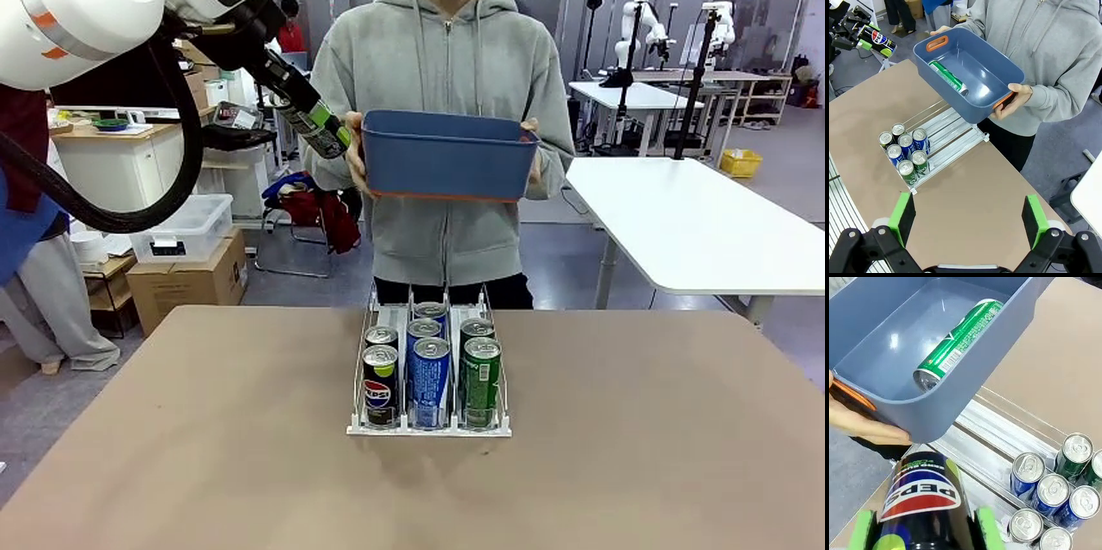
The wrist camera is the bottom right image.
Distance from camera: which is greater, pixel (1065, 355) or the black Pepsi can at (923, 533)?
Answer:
Pixel (1065, 355) lies farther out.
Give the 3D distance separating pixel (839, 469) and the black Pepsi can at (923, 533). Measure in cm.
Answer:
Best guess: 169.3 cm.
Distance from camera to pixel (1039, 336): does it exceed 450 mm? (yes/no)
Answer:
Yes.
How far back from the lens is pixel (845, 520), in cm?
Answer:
Pixel (845, 520) sits about 148.4 cm away.
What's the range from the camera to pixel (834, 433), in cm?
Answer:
About 174.2 cm.
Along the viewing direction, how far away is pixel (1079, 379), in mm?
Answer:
Its depth is about 704 mm.
